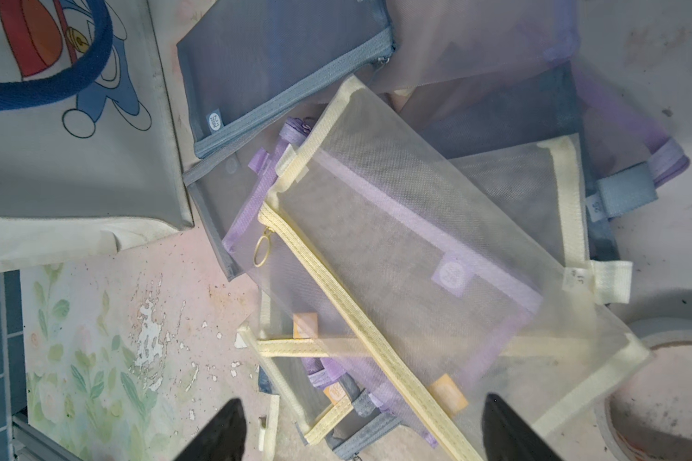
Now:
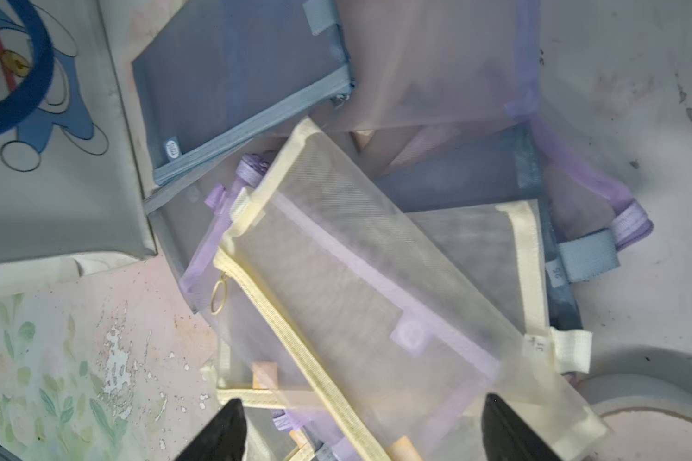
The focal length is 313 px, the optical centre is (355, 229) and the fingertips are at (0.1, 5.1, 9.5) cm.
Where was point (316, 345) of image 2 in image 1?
[358, 291]
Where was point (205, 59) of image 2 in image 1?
[250, 34]
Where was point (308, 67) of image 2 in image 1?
[352, 32]
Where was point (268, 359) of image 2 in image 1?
[309, 309]
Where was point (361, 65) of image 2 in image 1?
[401, 29]
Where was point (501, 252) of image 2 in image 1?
[540, 188]
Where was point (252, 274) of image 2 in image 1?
[295, 227]
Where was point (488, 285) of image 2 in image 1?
[528, 223]
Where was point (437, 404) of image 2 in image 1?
[479, 341]
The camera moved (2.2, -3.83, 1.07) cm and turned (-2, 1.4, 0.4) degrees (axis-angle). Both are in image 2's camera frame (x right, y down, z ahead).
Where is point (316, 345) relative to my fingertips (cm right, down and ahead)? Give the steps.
Match in image 1: (358, 291)
Lens distortion: small
Without the rotation = (358, 291) rotated by (2, -1.4, -0.4) degrees = (351, 280)
Disparity in y = 280 - 345 = -65 px
Pixels from centre = 280 - 229 = 51 px
Depth = (focal length × move down - pixels from centre × move ahead) / disparity = (313 × (-3.83) - 51 × 1.07) / (-65) = (-1198.79 - 54.57) / (-65) = -1253.36 / (-65) = 19.3 cm
Right of the camera ≈ -2.4 cm
Down from the camera ≈ 6.6 cm
Offset = (right, down, depth) - fingertips = (-2.4, 6.6, 19.3) - (0.1, 5.1, 9.5) = (-2.5, 1.5, 9.8) cm
Would the fingertips close on that exact spot? no
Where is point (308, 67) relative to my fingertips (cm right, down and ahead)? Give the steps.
Match in image 1: (352, 32)
Lens distortion: small, but non-square pixels can throw off triangulation
Estimated depth ≈ 20.9 cm
Right of the camera ≈ -3.1 cm
Down from the camera ≈ -10.1 cm
Offset = (right, down, depth) - fingertips = (-3.1, -10.1, 20.9) - (0.1, 5.1, 9.5) = (-3.2, -15.2, 11.4) cm
Would the fingertips close on that exact spot? no
